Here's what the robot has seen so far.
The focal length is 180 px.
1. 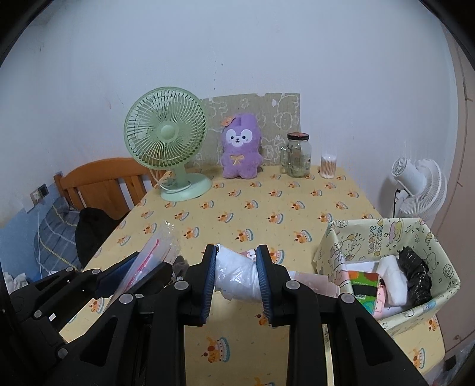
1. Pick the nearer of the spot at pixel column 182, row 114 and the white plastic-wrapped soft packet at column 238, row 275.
the white plastic-wrapped soft packet at column 238, row 275
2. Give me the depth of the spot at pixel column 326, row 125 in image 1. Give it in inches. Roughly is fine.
~23 inches
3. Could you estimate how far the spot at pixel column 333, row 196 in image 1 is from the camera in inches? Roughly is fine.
~18 inches
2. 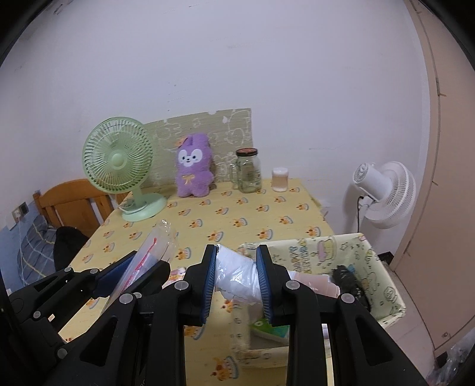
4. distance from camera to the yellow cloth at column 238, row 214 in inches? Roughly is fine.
~20 inches
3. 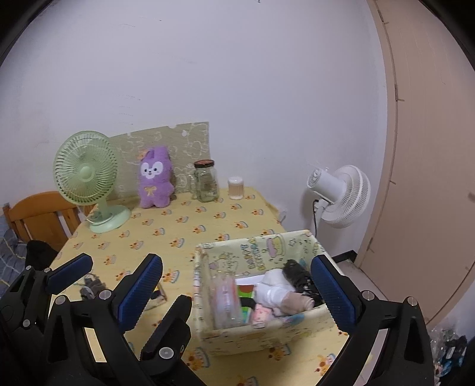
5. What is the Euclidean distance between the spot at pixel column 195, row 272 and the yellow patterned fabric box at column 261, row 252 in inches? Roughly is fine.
~5 inches
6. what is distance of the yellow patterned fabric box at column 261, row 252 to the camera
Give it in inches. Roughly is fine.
~12 inches
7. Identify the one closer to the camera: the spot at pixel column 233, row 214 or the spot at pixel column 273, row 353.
the spot at pixel column 273, row 353
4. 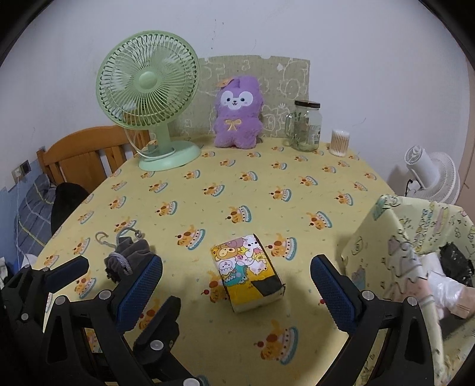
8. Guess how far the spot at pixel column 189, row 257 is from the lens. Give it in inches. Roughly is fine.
~8 inches
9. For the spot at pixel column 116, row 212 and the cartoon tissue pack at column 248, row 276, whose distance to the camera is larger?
the spot at pixel column 116, row 212
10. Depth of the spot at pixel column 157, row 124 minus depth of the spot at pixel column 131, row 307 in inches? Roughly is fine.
~11 inches
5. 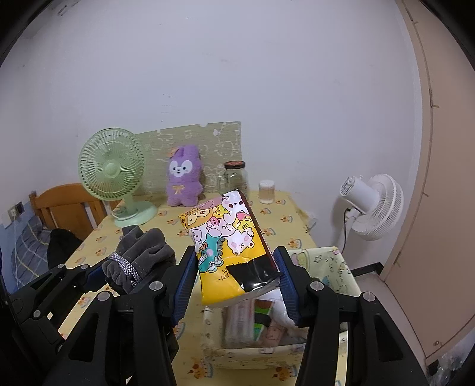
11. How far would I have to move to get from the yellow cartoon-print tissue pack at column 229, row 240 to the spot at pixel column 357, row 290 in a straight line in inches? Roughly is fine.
~8 inches
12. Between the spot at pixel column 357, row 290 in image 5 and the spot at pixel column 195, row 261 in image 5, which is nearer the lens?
the spot at pixel column 195, row 261 in image 5
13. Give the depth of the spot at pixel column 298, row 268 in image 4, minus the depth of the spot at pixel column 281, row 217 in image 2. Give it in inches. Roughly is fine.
-11 inches
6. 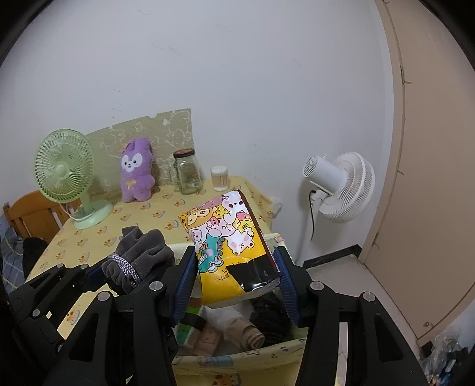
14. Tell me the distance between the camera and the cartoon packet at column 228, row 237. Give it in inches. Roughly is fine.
~4 inches
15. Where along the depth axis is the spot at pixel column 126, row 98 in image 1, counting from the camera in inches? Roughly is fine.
~23 inches
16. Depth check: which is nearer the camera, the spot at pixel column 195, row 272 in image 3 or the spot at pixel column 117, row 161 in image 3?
the spot at pixel column 195, row 272 in image 3
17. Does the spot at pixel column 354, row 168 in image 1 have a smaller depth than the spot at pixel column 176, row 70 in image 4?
no
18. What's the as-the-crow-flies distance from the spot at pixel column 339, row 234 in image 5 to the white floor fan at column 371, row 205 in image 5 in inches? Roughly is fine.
~13 inches
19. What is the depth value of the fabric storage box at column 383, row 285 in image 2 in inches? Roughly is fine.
~6 inches
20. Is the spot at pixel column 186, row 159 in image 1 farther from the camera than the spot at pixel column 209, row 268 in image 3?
yes
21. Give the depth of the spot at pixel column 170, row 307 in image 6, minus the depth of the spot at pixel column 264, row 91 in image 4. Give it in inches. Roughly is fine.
-17 inches
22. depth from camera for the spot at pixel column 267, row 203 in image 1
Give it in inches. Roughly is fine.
~18 inches
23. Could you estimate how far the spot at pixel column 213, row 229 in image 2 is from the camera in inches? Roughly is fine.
~18 inches
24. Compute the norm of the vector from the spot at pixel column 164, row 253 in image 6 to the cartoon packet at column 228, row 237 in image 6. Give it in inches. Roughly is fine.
~2 inches
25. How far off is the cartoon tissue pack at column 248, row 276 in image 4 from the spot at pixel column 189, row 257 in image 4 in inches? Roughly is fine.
~3 inches
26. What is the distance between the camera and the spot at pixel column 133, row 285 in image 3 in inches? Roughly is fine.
~3 inches
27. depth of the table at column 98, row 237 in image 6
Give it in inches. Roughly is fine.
~16 inches
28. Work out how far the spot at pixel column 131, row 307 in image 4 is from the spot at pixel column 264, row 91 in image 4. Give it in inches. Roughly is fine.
~23 inches
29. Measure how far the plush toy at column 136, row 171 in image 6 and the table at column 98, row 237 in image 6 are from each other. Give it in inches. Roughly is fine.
~10 inches
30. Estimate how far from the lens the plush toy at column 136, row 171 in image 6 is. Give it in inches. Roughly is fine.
~21 inches
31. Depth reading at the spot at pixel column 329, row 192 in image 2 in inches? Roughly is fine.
~29 inches
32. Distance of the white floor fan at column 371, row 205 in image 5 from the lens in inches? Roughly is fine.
~22 inches
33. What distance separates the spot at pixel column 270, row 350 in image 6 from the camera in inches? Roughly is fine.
~4 inches
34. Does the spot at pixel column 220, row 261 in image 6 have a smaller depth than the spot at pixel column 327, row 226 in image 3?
yes
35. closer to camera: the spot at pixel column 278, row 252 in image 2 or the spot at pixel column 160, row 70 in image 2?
the spot at pixel column 278, row 252 in image 2
